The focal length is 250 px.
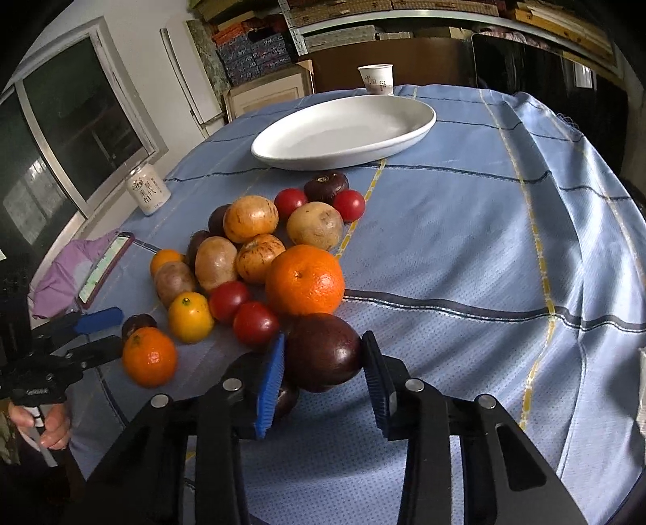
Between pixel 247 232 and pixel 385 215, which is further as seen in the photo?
pixel 385 215

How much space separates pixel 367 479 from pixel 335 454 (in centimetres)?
2.1

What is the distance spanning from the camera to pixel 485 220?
0.17 m

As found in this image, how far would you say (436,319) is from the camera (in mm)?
134

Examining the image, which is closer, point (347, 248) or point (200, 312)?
point (200, 312)

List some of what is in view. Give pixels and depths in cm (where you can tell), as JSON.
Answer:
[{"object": "paper cup", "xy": [375, 78], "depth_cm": 37.5}, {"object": "blue tablecloth", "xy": [484, 250], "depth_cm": 15.2}, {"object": "large orange", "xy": [305, 280], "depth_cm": 13.4}, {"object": "white plate", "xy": [343, 133], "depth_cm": 32.1}, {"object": "purple cloth", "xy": [61, 279]}, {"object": "smooth dark purple fruit", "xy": [323, 357], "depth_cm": 10.6}]

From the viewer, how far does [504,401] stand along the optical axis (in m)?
0.09

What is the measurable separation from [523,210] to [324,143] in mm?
263

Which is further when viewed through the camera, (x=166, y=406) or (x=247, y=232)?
(x=247, y=232)

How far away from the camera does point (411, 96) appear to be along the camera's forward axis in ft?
1.33

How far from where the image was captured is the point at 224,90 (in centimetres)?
127.1

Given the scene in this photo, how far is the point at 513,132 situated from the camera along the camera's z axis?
0.795 ft

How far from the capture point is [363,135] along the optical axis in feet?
0.99

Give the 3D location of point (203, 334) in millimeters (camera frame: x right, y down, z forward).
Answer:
(-86, 42, 158)

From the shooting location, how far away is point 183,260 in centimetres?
21.3

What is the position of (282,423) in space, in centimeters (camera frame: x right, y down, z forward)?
(-2.3, 7.9, 11.5)

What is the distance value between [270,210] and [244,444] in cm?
15.9

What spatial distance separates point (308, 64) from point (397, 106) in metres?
1.11
